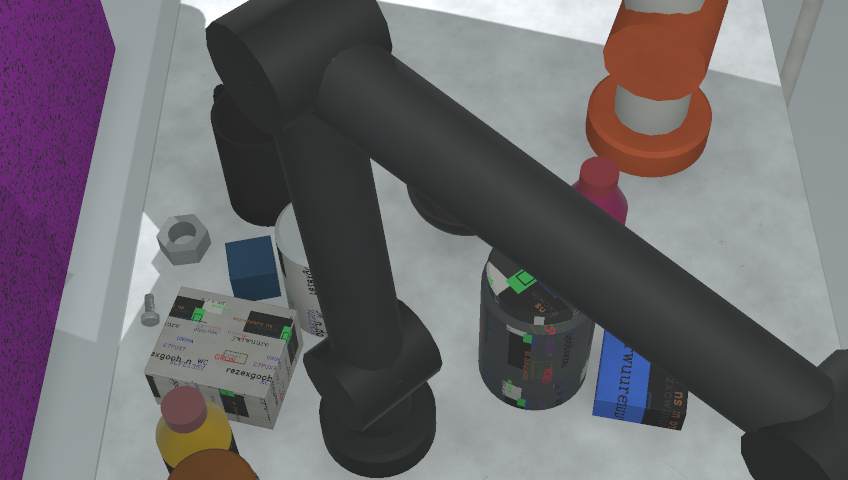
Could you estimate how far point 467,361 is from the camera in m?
0.99

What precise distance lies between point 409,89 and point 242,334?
0.37m

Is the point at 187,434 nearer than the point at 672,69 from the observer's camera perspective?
Yes

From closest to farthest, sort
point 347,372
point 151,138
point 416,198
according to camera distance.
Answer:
point 347,372 < point 416,198 < point 151,138

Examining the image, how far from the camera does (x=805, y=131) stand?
6.842 ft

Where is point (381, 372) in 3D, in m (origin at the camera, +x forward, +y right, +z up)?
(0.839, -0.029, -0.092)

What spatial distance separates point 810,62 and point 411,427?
4.984 ft

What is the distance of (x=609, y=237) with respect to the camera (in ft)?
2.10

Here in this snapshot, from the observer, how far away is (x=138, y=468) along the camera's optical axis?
93.9 centimetres

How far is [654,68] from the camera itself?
3.271ft

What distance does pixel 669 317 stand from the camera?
0.64 meters

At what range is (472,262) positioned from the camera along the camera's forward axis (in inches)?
41.23

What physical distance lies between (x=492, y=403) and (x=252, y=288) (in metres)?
0.22

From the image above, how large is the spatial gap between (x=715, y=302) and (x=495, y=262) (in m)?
0.25

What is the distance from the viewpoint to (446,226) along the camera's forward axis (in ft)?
3.36

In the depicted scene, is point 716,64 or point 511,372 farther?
point 716,64

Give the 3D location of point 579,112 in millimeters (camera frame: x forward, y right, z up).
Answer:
(1146, 147, 121)

